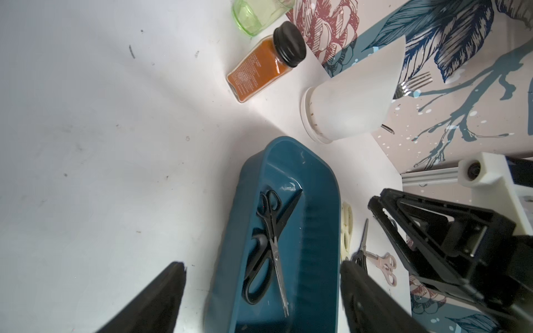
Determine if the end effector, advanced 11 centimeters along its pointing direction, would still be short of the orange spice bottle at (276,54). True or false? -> True.
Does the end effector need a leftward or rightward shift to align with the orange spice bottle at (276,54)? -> Easy: right.
